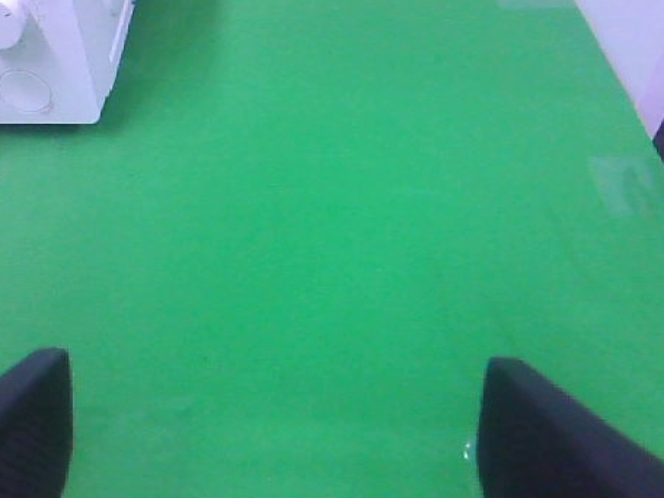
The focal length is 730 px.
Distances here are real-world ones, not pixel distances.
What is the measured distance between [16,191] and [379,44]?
30.4 centimetres

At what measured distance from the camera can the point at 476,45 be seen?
0.59m

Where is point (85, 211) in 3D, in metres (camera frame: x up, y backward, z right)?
(0.024, -0.462, -0.160)

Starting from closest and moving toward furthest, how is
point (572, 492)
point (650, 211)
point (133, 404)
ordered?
point (572, 492) < point (133, 404) < point (650, 211)

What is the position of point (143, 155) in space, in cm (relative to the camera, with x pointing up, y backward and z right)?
(6.5, -49.7, -13.1)

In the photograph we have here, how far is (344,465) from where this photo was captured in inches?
14.32

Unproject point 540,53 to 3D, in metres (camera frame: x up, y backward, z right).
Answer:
(0.157, -0.592, 0.167)

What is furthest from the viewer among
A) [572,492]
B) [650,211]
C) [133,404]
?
[650,211]

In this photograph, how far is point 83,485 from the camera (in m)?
0.35

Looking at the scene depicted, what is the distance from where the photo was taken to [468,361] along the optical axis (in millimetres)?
405

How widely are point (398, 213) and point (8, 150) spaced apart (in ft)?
0.90

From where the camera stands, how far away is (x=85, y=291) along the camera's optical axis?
0.42 meters

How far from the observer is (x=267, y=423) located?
375mm

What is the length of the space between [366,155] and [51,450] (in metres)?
0.42

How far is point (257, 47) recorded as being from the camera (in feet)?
1.91

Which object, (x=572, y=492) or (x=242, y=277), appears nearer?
(x=572, y=492)

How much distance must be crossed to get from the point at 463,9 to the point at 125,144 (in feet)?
1.04

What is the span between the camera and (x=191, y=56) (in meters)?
0.57

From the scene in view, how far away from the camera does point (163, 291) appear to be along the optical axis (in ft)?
1.39

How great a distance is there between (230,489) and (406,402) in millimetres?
100

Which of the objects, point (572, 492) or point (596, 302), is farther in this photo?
point (596, 302)

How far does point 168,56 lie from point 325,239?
0.745 ft
